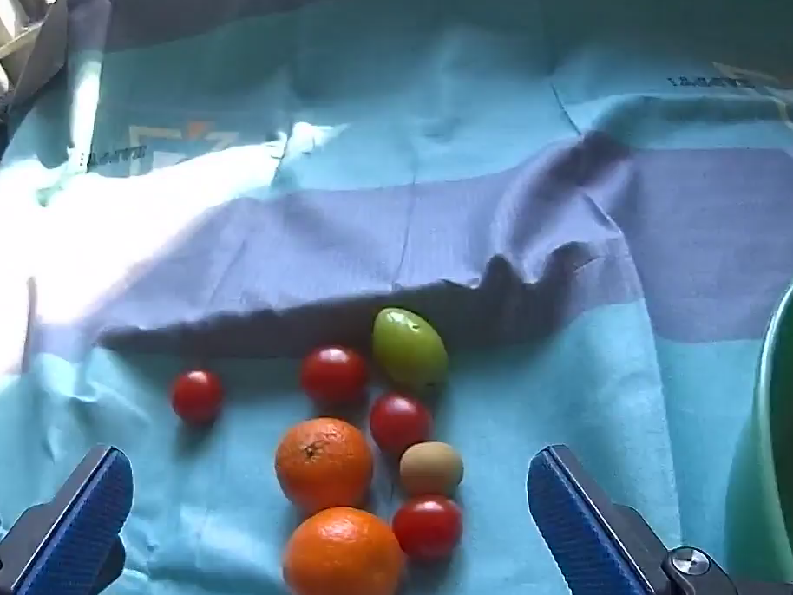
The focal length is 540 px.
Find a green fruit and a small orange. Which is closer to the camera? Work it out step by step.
Green fruit: pixel (408, 347), depth ≈ 24.5 cm
Small orange: pixel (321, 456), depth ≈ 21.4 cm
Compare the depths: 21.4 < 24.5
Closer to the camera: small orange
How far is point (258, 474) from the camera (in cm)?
25.4
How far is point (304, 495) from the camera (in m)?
0.213
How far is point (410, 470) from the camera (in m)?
0.212
